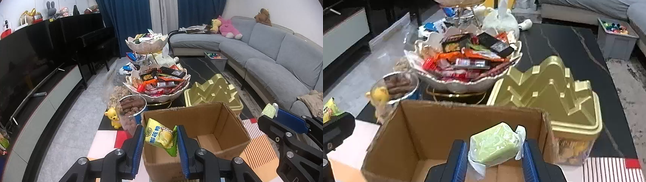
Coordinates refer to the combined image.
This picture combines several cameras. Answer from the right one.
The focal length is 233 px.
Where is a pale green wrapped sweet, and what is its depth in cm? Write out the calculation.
Pixel: (495, 144)
Edges: (489, 128), (504, 162)
Size in pixels = sqrt((504 - 489)^2 + (162 - 128)^2) = 37 px
Real size: about 2.0 cm
Distance = focal length * real size / size in pixels = 233 * 2.0 / 37 = 12.6 cm
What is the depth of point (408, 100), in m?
0.346
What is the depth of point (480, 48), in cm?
57.1
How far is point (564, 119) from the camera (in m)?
0.370
